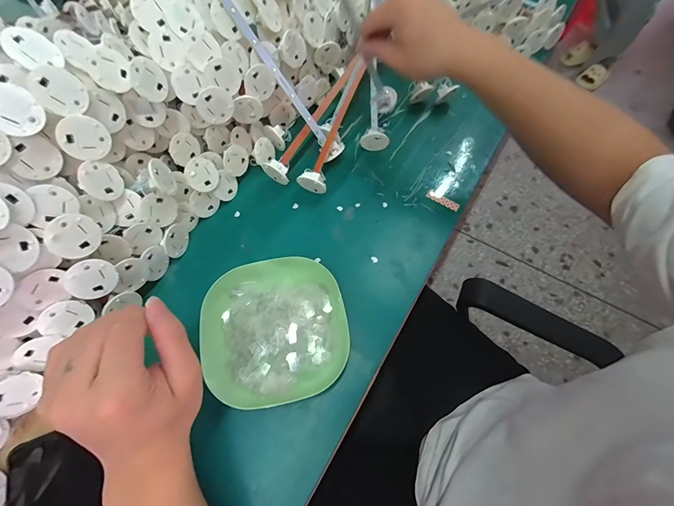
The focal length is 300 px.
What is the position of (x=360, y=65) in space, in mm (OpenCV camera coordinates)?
(30, -243, 392)

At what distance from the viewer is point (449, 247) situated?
4.019 feet

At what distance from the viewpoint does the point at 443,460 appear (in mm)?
413

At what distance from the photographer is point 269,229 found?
386mm

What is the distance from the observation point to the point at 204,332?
315 mm

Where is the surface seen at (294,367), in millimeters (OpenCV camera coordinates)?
(-43, 114, 302)

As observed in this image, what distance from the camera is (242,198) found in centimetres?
40.2

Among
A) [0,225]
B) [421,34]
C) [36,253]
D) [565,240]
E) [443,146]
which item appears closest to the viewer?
[0,225]

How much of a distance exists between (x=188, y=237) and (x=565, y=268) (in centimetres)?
137.4

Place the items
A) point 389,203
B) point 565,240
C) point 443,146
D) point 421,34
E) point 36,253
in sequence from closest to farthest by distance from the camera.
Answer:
point 36,253
point 421,34
point 389,203
point 443,146
point 565,240

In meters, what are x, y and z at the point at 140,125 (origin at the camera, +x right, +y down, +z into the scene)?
(-0.218, -0.141, 0.336)

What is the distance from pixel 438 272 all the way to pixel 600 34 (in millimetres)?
1849

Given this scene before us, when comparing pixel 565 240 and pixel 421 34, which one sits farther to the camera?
pixel 565 240

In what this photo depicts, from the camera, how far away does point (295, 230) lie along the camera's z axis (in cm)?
38.4

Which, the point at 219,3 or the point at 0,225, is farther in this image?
the point at 219,3

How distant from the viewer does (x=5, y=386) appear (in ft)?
0.817

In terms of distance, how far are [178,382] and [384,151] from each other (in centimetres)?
37.7

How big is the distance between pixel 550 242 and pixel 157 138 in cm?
141.3

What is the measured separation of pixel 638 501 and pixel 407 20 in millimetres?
428

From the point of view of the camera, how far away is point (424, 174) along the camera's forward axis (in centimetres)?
42.4

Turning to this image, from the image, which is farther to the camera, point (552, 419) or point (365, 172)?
point (365, 172)

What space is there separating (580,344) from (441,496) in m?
0.323

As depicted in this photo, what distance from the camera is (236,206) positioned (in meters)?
0.398
